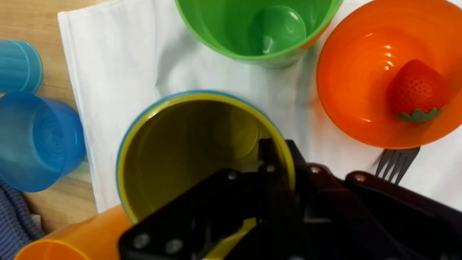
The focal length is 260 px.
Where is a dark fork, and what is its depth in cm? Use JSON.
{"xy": [400, 158], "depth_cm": 25.3}
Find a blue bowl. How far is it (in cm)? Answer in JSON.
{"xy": [42, 143], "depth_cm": 35.5}
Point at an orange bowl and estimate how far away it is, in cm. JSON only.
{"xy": [397, 31], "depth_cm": 23.2}
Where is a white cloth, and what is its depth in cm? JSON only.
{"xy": [138, 60], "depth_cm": 30.6}
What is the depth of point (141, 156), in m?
0.163
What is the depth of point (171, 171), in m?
0.191
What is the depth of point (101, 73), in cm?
31.9
